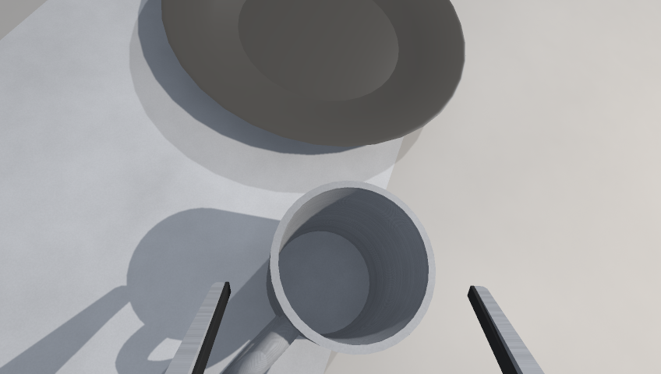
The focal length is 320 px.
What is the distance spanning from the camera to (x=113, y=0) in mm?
243

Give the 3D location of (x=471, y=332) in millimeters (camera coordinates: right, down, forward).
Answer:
(90, 92, 207)

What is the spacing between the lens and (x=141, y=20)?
24.1 centimetres

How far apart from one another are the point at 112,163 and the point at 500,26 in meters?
0.358

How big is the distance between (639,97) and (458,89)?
0.671 ft

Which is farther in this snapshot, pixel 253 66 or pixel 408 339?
pixel 253 66

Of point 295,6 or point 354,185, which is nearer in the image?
point 354,185

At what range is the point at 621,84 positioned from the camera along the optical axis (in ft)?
1.077

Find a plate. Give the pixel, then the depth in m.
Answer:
[322,63], 0.255 m

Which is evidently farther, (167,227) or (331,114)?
(331,114)

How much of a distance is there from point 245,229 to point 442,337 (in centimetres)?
13.9

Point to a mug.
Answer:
(344, 275)

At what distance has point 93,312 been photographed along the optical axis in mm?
170

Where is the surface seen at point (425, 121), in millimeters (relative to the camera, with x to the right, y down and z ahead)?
(67, -46, 229)

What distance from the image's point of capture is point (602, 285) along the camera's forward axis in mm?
238

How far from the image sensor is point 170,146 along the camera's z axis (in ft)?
0.691

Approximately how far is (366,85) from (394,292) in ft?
0.539

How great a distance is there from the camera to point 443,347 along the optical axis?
0.200 metres

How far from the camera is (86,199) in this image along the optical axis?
189 mm
